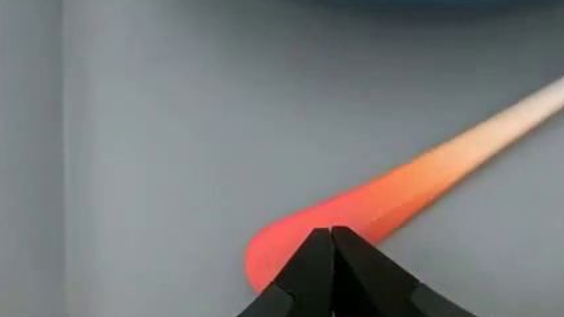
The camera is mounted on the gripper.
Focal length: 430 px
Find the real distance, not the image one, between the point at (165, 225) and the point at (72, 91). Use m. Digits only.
0.059
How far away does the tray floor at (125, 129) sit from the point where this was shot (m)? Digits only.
0.138
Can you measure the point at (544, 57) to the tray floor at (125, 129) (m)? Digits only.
0.121
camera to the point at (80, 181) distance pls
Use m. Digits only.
0.136
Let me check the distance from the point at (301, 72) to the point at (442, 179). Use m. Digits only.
0.051
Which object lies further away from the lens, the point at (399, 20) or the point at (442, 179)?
point at (399, 20)
